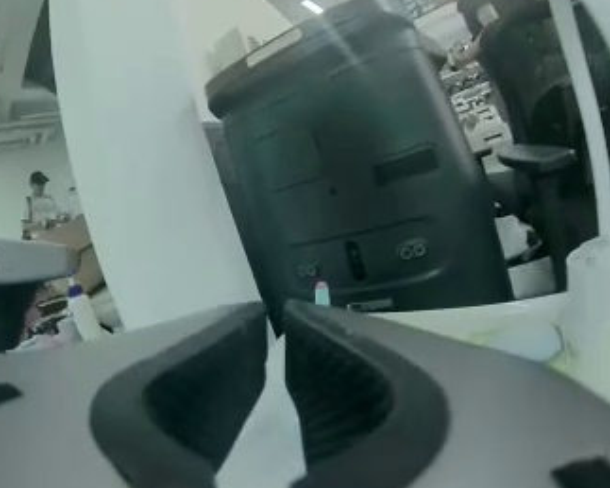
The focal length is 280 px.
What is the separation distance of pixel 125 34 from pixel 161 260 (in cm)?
45.4

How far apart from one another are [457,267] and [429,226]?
98mm

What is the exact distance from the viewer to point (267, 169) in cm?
60.0

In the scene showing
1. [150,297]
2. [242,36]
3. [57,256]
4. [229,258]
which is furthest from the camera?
[242,36]

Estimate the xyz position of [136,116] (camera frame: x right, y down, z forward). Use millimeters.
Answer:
(-311, -222, 433)

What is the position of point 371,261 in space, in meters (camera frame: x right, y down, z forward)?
(0.130, 0.037, 0.575)

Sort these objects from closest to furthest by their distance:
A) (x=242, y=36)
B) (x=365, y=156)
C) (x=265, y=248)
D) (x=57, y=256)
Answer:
(x=57, y=256) < (x=365, y=156) < (x=265, y=248) < (x=242, y=36)

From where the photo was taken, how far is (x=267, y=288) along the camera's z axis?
713 mm

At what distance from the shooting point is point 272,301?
72.0 cm

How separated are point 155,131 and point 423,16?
17.211 ft

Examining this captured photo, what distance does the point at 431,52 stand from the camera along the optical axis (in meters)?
0.472

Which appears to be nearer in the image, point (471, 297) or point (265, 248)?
point (471, 297)

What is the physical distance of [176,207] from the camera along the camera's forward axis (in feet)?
1.646

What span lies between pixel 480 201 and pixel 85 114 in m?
0.755

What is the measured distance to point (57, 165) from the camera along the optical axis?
108.69 inches

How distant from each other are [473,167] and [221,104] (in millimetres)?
548

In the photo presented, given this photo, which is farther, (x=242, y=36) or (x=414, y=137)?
(x=242, y=36)

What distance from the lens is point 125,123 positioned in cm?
41.5

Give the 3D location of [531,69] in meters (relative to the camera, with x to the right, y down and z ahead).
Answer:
(0.607, -0.405, 0.547)

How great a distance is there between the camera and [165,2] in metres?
0.467

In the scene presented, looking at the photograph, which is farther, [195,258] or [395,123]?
[195,258]

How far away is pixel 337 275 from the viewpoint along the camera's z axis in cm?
61.4

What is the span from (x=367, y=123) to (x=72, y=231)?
174.3cm
